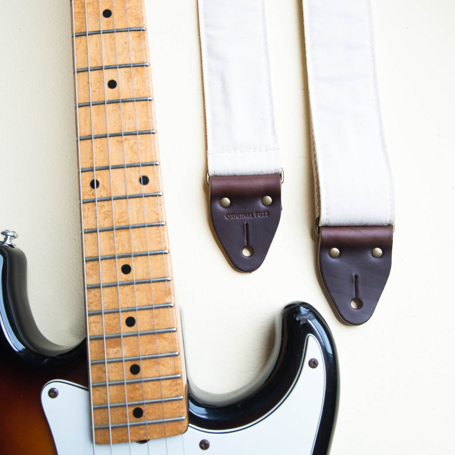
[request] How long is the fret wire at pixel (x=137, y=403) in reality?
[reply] around 5.4 cm
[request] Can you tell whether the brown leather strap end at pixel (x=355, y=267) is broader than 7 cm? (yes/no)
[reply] no
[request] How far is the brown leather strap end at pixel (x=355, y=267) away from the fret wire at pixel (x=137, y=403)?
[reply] Close to 17.1 cm.
